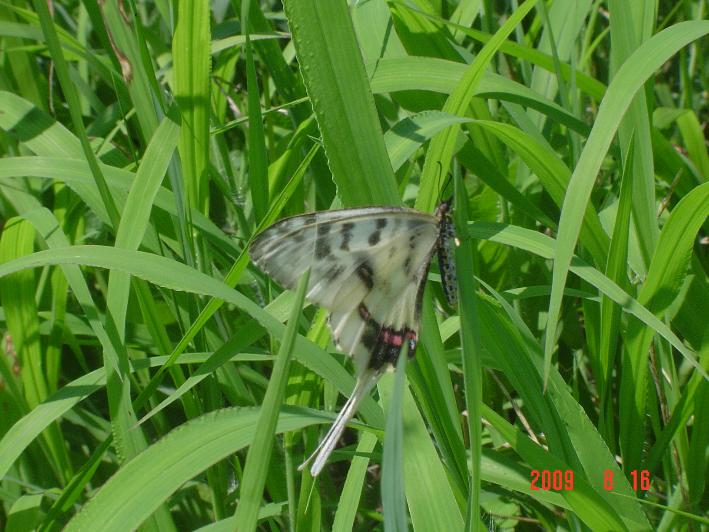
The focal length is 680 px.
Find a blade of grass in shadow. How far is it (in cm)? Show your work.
Pixel: (611, 306)
Edges: (609, 446), (632, 137)
Span in pixels = √((632 - 609)² + (446 - 137)²) = 310 px
Physical span ≈ 6.0 cm
Depth = focal length × physical span / span in pixels = 680 × 6.0 / 310 = 13.2 cm
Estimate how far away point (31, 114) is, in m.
0.164
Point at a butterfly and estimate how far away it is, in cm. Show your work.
Pixel: (362, 284)
Edges: (315, 475), (368, 207)
Span in pixels = √((368 - 315)² + (475 - 207)²) = 273 px
Physical span ≈ 4.8 cm
Depth = focal length × physical span / span in pixels = 680 × 4.8 / 273 = 12.0 cm
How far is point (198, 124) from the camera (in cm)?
14.3
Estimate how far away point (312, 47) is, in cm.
10.3
